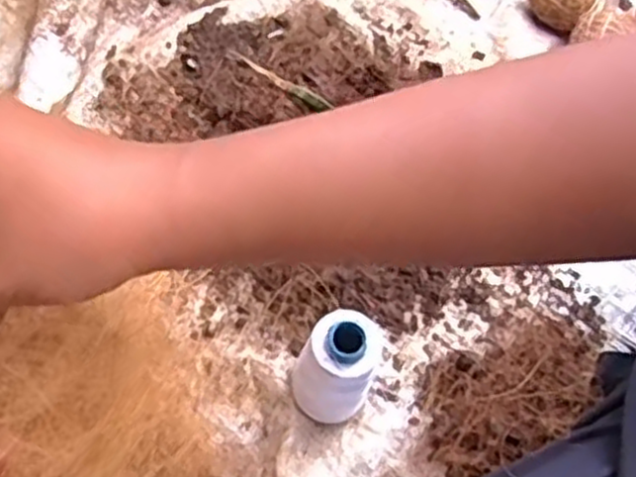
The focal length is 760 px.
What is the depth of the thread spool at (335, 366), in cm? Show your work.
Edge pixels: (363, 314), (310, 419)
Physical size ≈ 8.1 cm
Size in pixels = √((363 − 310)² + (419 − 314)²) = 118 px
Distance = focal length × physical size / size in pixels = 760 × 8.1 / 118 = 52.2 cm
